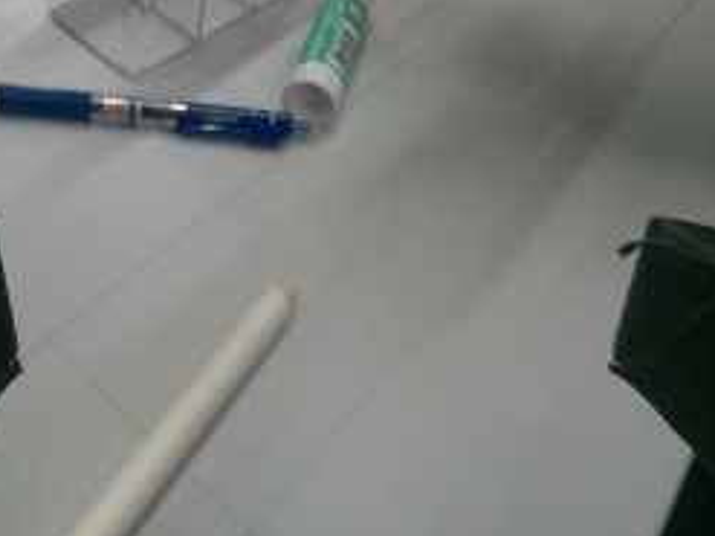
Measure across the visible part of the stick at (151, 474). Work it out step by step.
Physical size ≈ 1.5 cm
Edges: (132, 458), (170, 489)
Size in the image = sqrt((170 - 132)^2 + (489 - 458)^2) = 49 px
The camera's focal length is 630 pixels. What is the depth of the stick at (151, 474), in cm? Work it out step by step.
Depth = focal length * physical size / size in the image = 630 * 1.5 / 49 = 19.3 cm
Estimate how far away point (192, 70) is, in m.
0.291
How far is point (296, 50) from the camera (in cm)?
31.4
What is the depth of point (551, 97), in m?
0.336
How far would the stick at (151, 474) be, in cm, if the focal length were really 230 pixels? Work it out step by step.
Depth = focal length * physical size / size in the image = 230 * 1.5 / 49 = 7.0 cm
